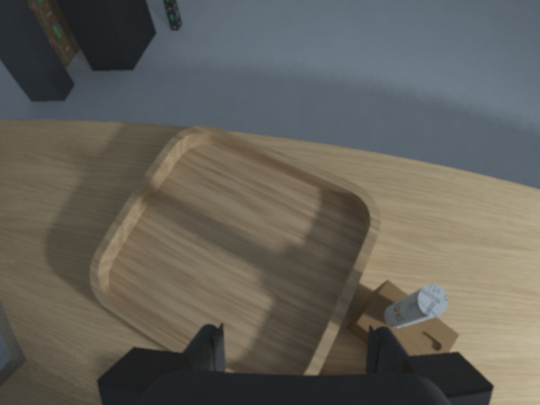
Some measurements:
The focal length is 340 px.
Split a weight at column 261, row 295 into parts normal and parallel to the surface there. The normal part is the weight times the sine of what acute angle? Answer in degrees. 90
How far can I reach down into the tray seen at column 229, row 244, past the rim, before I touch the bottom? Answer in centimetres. 2
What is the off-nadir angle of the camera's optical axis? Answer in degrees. 26
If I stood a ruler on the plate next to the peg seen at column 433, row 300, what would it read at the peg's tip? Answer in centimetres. 7
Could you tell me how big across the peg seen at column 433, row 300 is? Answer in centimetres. 2
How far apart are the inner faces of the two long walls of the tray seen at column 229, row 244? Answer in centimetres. 18
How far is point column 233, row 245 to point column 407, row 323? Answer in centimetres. 16
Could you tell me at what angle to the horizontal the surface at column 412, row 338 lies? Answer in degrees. 0
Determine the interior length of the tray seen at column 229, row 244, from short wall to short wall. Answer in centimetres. 20
